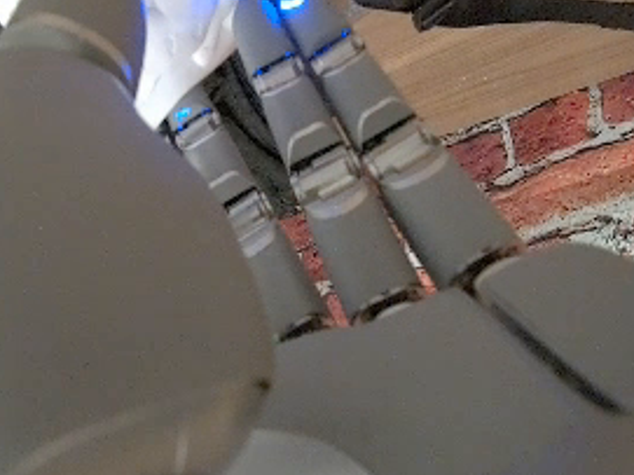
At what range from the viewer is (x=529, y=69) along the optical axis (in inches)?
21.92

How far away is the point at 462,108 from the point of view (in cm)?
62.6

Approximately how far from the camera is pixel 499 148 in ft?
2.13

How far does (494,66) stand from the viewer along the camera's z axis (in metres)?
0.55

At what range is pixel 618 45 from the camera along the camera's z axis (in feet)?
1.72

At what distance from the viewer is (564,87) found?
59.6 centimetres

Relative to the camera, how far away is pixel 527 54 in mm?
532

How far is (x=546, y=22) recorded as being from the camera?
0.48m

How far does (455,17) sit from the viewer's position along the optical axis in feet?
1.45
